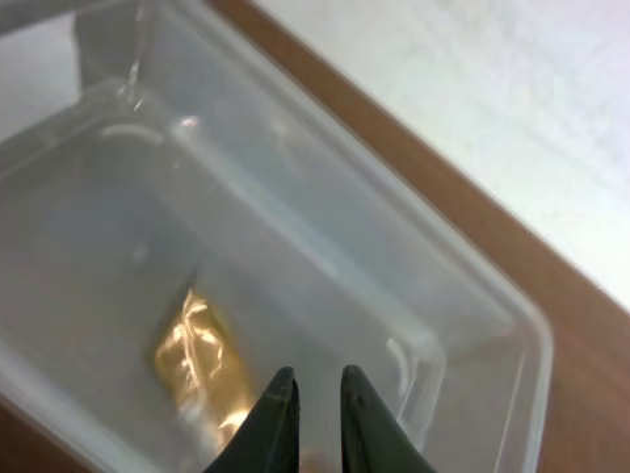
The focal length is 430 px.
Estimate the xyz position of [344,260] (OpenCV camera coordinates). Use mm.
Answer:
(23, 19, 326)

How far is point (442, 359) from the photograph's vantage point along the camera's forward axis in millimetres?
319

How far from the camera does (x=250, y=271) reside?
0.982 feet

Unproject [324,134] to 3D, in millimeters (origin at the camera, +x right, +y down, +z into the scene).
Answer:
(6, -63, 264)

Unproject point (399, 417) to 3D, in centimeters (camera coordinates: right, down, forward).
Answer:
(6.0, 12.7, 29.8)

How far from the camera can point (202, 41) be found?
25.4 cm

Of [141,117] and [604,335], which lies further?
[604,335]

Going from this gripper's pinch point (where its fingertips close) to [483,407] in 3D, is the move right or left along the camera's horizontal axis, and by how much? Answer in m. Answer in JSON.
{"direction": "right", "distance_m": 0.097}

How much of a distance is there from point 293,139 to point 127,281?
0.134m

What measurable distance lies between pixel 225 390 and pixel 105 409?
0.064m

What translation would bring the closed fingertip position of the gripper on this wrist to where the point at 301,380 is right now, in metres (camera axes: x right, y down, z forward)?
(-0.010, 0.061, 0.186)

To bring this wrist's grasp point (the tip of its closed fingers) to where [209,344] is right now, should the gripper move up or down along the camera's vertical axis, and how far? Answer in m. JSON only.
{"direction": "down", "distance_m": 0.032}

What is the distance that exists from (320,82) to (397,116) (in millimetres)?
87

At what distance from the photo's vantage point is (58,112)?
0.850 feet

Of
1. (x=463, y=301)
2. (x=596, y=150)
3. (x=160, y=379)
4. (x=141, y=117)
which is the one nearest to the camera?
(x=160, y=379)

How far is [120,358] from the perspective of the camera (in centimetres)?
24.1

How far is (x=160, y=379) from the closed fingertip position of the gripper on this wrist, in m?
0.181

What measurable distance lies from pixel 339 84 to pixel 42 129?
273 mm

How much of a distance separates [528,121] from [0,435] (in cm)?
44.1

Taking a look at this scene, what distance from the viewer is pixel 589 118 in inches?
14.22

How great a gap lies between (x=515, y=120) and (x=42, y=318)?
0.400m

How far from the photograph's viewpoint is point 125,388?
9.28 inches

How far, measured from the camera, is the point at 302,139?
0.267 metres

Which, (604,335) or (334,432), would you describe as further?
(604,335)

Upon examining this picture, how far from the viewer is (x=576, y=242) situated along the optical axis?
44.9 centimetres

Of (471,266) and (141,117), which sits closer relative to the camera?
(471,266)

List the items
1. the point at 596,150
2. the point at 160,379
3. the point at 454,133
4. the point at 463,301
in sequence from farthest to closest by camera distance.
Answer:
1. the point at 454,133
2. the point at 596,150
3. the point at 463,301
4. the point at 160,379
